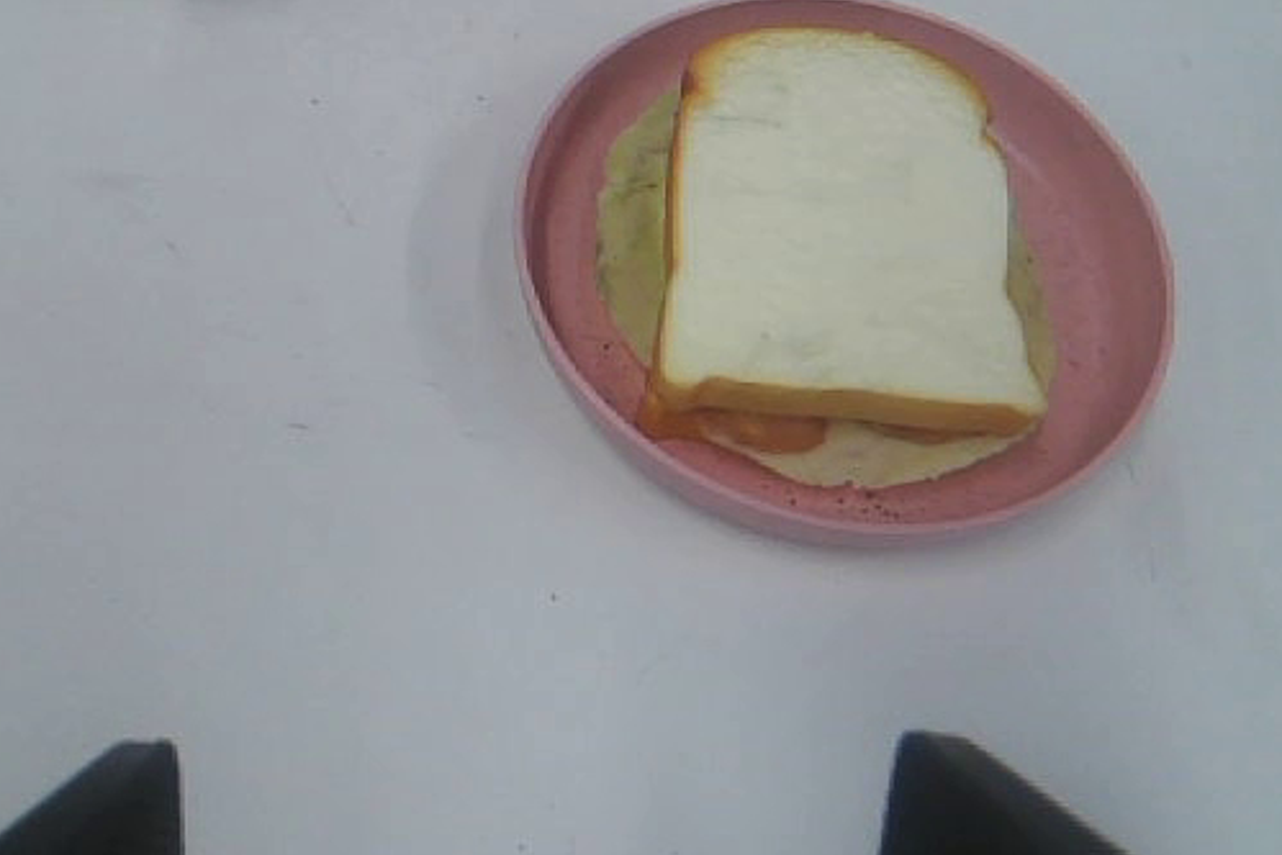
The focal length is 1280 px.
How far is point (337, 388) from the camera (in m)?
0.409
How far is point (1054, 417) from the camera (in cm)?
40.8
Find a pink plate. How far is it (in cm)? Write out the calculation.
Pixel: (1090, 227)
Edges: (522, 268), (1170, 268)
Apparent size = 1170 - 522 = 648 px
Physical size ≈ 20.4 cm
Depth = focal length × physical size / apparent size = 1280 × 20.4 / 648 = 40.3 cm
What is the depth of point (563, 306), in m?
0.416
